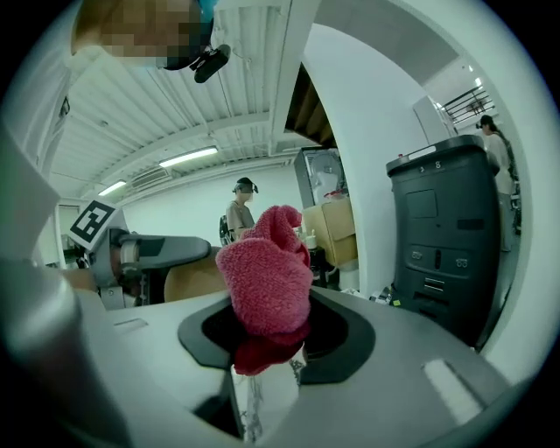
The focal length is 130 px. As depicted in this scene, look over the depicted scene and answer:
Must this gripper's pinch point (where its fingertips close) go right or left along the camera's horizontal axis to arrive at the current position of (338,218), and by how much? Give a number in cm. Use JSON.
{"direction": "right", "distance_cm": 41.9}

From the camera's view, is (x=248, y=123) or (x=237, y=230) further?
(x=248, y=123)

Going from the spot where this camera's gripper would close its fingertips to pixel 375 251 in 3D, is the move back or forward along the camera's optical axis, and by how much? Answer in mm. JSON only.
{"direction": "forward", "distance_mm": 654}

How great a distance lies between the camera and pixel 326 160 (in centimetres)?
164.9

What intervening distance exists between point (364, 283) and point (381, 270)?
0.481 ft

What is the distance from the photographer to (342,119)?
2.437 feet

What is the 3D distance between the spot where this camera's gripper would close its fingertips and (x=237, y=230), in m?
1.219

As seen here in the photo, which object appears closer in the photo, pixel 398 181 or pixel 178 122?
pixel 398 181

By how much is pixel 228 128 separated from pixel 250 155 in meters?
1.464

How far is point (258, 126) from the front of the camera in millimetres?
2204

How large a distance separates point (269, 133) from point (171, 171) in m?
2.654

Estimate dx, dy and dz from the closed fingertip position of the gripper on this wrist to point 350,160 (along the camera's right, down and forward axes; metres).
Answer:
(0.473, -0.459, 0.642)

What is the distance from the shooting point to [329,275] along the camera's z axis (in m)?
1.555

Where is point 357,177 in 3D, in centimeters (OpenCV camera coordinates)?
(50.5, -29.5, 74.8)

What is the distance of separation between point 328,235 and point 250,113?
2282 millimetres

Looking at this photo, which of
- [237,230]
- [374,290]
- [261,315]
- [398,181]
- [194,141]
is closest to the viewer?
[261,315]

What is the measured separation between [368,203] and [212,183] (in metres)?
3.588

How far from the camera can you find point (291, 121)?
6.709 ft

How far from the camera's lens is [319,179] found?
64.03 inches

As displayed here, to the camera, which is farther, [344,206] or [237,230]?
[237,230]

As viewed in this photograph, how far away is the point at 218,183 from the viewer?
330.6cm

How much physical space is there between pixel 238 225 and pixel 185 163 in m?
2.901

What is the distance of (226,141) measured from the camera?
2.431 meters

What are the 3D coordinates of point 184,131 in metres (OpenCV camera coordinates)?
(-1.609, -1.565, 1.705)

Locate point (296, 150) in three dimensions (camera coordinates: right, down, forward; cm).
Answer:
(41.9, -172.9, 287.8)

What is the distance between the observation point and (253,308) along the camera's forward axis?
68mm

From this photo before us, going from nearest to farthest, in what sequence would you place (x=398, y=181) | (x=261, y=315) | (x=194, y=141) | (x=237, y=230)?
1. (x=261, y=315)
2. (x=398, y=181)
3. (x=237, y=230)
4. (x=194, y=141)
